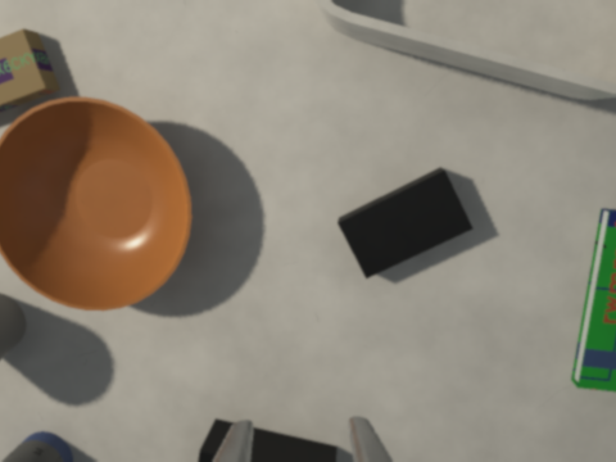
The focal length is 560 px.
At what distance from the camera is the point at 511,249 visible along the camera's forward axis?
0.45 meters

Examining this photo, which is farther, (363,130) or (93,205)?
(93,205)

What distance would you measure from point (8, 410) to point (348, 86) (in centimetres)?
42.6

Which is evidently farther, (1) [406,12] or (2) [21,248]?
(2) [21,248]

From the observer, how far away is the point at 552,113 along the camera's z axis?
42.9cm

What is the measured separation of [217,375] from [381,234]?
0.20 meters

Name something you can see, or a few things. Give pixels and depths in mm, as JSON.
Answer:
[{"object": "bowl", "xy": [87, 203], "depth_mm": 475}, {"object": "box", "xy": [404, 222], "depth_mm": 428}]

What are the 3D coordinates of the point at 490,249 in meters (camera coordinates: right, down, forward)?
(0.147, 0.015, 0.453)

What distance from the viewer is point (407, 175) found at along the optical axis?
1.471ft

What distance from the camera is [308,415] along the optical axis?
496 millimetres

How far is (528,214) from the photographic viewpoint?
44.5 cm

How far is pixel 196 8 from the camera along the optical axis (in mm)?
440

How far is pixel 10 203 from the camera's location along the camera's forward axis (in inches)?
17.67

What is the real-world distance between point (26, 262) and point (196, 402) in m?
0.19

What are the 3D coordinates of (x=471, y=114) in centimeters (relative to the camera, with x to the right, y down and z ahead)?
(12.7, -9.0, 43.5)

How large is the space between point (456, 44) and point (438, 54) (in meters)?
0.04

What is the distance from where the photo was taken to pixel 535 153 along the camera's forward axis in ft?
1.43
